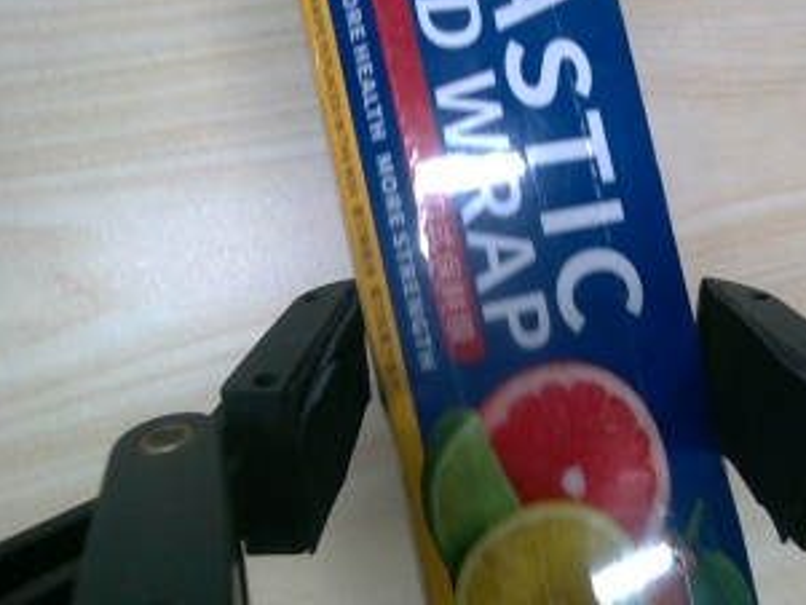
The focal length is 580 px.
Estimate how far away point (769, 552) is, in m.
0.147
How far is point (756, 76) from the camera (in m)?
0.154
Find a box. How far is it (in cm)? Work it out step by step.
Location: (534, 341)
Edges: (364, 317), (672, 249)
Size in the image = √((672 − 364)² + (317 − 249)²) = 315 px
Actual size ≈ 4.7 cm
Distance from the camera = focal length × actual size ÷ size in the image = 580 × 4.7 ÷ 315 = 8.7 cm
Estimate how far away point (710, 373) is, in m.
0.090
